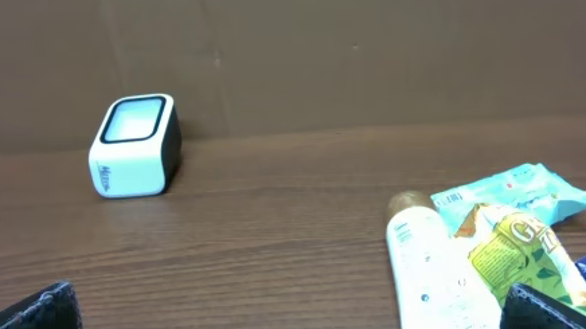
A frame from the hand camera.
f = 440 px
| the white tube at (441, 302)–the brown cardboard wall at (401, 16) distance | 40.1 cm |
| pixel (211, 93) z distance from camera | 63.6 cm |
| the brown cardboard wall at (401, 16) depth from viewpoint | 56.2 cm |
| the scanner at (137, 145) vs the white tube at (441, 302) closest | the white tube |
| pixel (491, 90) camera range | 59.3 cm |
| distance pixel (230, 301) to the scanner at (137, 145) | 24.2 cm |
| sensor-to-pixel (121, 207) distance | 50.7 cm |
| distance between pixel (121, 207) and pixel (23, 149) | 33.1 cm |
